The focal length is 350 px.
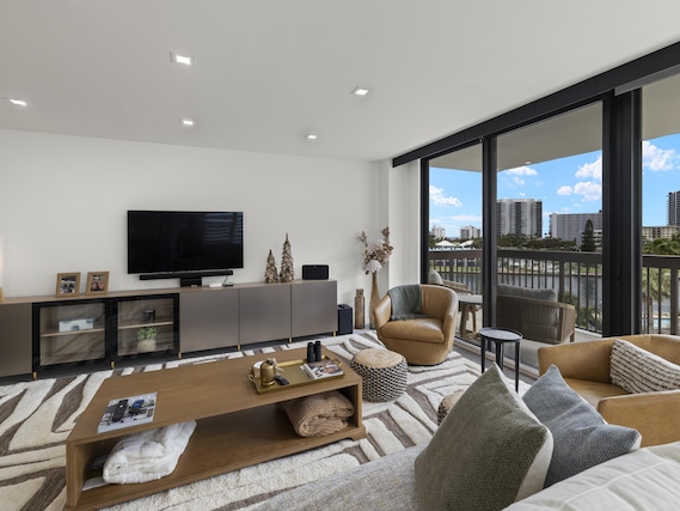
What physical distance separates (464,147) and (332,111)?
1.70 metres

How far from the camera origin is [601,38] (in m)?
1.92

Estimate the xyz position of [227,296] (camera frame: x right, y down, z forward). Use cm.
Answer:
(-125, 45, 395)

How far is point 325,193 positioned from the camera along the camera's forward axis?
191 inches

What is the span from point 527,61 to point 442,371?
2532 mm

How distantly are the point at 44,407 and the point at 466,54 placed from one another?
3.88 m

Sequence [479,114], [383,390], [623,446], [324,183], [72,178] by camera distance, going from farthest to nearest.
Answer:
1. [324,183]
2. [72,178]
3. [479,114]
4. [383,390]
5. [623,446]

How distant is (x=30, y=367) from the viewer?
3.29 m

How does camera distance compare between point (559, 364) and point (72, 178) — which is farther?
point (72, 178)

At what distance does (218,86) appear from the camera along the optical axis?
259 cm

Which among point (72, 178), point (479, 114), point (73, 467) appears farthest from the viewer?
point (72, 178)

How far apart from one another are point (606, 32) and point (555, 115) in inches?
40.1

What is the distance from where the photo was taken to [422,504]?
996 millimetres

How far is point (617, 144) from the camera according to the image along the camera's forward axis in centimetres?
236

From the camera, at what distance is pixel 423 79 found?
2.45 meters

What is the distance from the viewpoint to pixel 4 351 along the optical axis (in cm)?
320

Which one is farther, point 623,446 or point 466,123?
point 466,123

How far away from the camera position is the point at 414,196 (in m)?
4.82

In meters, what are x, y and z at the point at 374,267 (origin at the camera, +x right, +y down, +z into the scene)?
(0.48, 0.17, 4.78)

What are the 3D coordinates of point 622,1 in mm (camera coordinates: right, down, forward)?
(1350, -1210, 1621)

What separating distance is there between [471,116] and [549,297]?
180cm

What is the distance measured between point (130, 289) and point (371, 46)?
11.7 ft

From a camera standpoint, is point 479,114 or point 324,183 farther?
point 324,183
